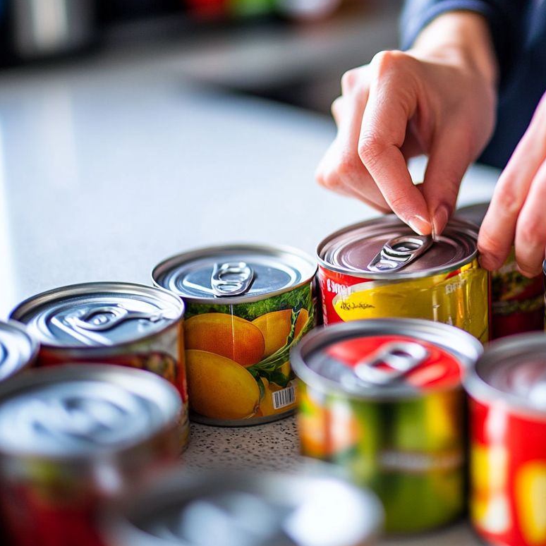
Between the canned food @ x=245, y=520 and the surface at x=456, y=234, which is at greater depth? surface at x=456, y=234
depth from camera for the surface at x=388, y=306
Use centimeters. Just the number. 58.2
Let me check the distance from the surface at x=183, y=272 to the canned food @ x=245, y=520. Use centimeters. Just the number. 19.0
distance from camera to the surface at x=183, y=272 in centimeters? Just the number. 63.1
If I'm looking through this camera, how far away is the surface at x=219, y=414 in centimeters? Just the number. 60.7
The surface at x=456, y=234 from the surface at x=388, y=306, distance in centimeters? Just the number. 7.3
